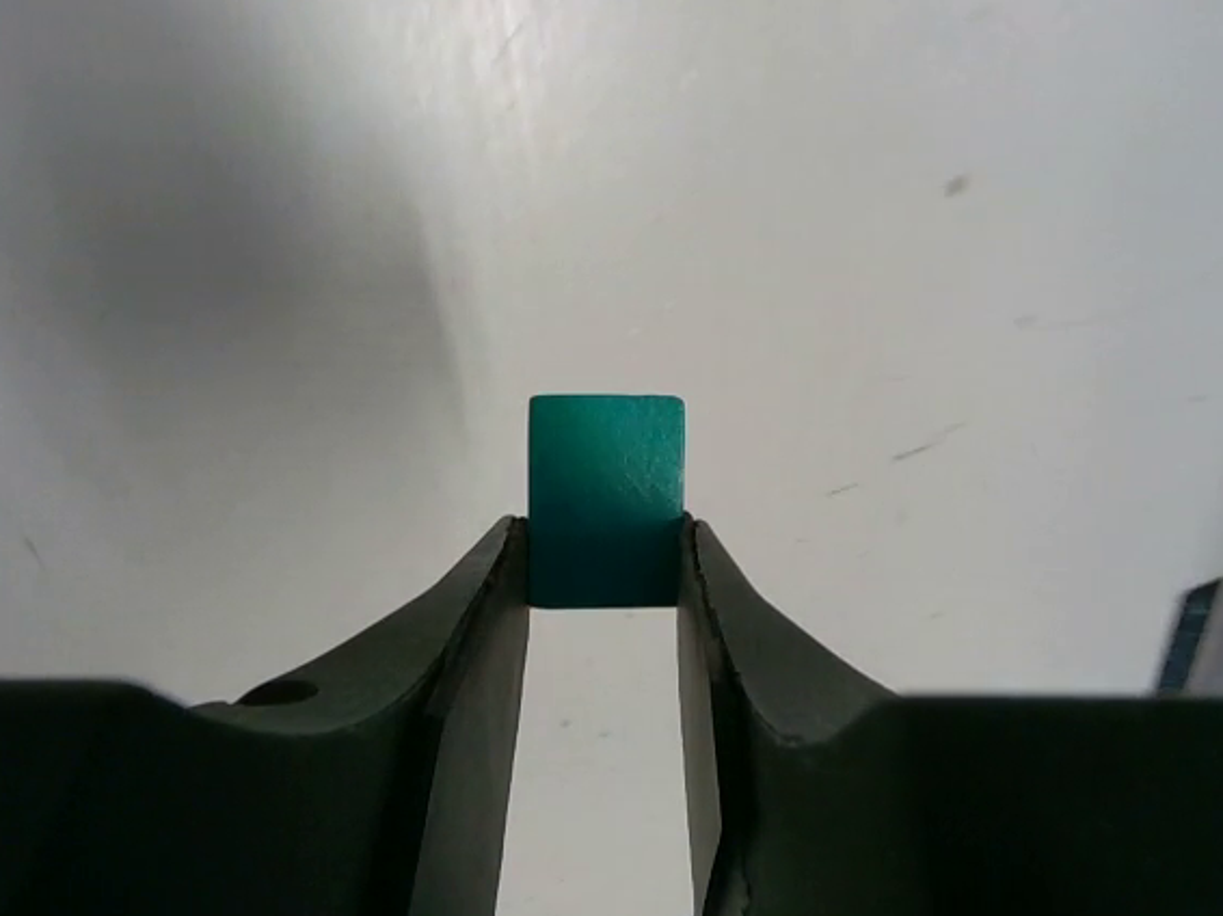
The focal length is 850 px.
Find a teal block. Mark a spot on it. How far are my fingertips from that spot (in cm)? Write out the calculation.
Where the fingertips would meet: pixel (606, 537), depth ≈ 14.9 cm
Teal block: pixel (606, 465), depth ≈ 14.4 cm
Ahead = object depth - fingertip depth = 14.4 - 14.9 = -0.5 cm
Right of the fingertips ≈ 0.0 cm
Down from the fingertips ≈ -1.3 cm
Straight-line distance = √(ahead² + right² + down²) = √((-0.5)² + 0.0² + (-1.3)²) = 1.4 cm
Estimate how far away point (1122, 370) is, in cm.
37.9
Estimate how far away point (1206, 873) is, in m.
0.03
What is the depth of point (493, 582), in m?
0.11
